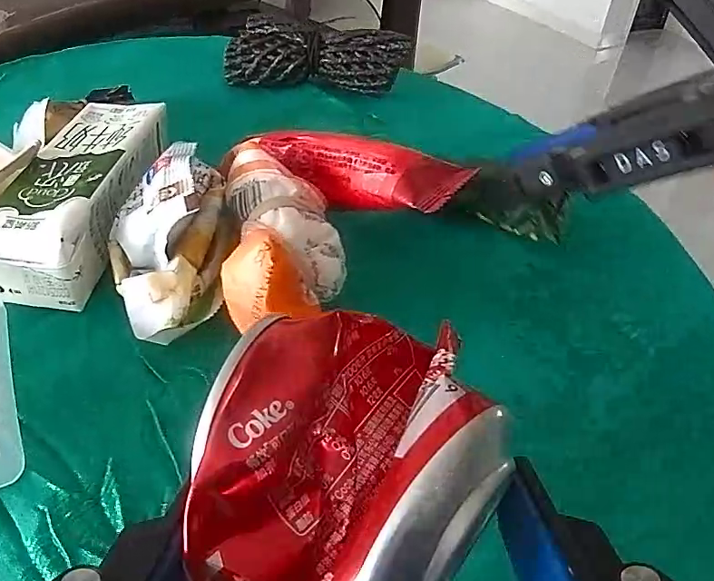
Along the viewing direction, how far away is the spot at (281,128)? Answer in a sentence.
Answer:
The distance from the camera to the spot at (281,128) comes out to 13.1 inches.
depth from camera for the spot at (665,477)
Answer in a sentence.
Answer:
The spot at (665,477) has a depth from the camera of 7.2 inches.
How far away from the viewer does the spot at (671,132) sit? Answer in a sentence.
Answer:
The estimated depth of the spot at (671,132) from the camera is 6.4 inches.
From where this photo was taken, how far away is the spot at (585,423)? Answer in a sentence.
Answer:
The spot at (585,423) is at a depth of 7.8 inches.
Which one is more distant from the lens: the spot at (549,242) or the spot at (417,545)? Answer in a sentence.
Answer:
Of the two, the spot at (549,242) and the spot at (417,545), the farther is the spot at (549,242).
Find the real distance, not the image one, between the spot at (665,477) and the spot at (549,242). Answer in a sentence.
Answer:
A straight line from the spot at (665,477) to the spot at (549,242) would be 5.4 inches long.
